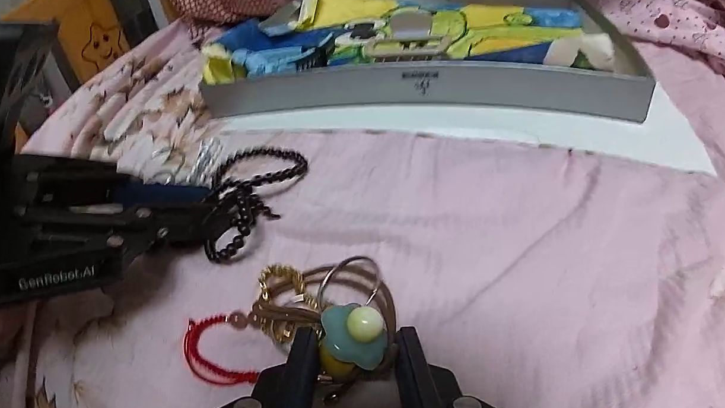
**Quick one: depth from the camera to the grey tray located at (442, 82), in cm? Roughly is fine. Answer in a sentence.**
Relative to the camera, the grey tray located at (442, 82) sits at a depth of 21 centimetres.

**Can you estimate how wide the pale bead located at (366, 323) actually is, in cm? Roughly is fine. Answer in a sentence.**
The estimated width of the pale bead located at (366, 323) is 1 centimetre.

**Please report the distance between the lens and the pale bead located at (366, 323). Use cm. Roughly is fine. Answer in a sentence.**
The z-distance from the camera to the pale bead located at (366, 323) is 11 centimetres.

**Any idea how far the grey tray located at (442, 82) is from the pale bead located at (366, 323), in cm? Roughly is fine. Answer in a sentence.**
The Euclidean distance from the grey tray located at (442, 82) to the pale bead located at (366, 323) measures 17 centimetres.

